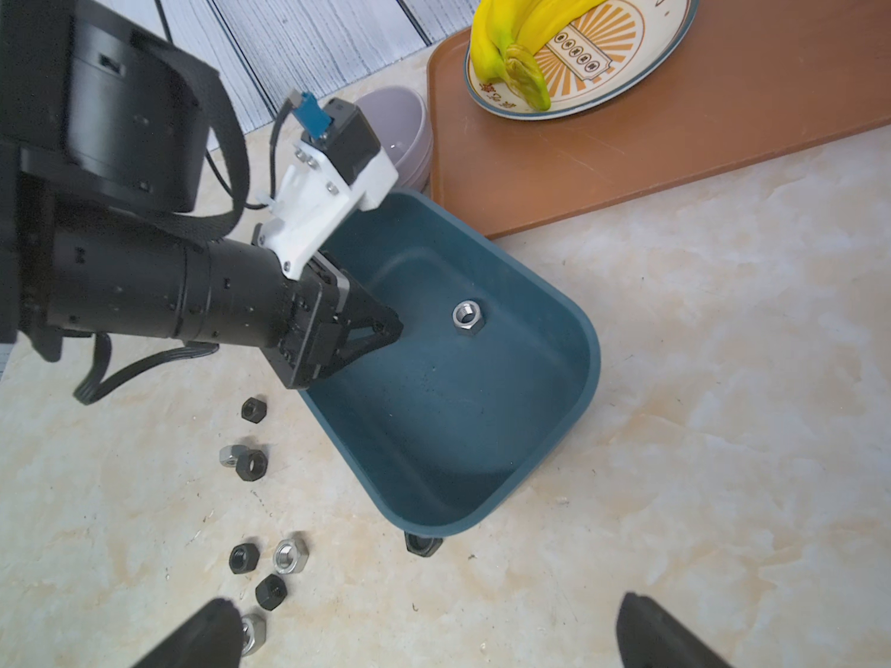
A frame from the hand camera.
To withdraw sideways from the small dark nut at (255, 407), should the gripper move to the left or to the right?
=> right
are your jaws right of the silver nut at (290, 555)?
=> yes
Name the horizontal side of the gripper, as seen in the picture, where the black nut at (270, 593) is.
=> left
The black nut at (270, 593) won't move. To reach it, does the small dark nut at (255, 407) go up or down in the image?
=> down
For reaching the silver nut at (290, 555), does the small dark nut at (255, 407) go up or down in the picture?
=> down
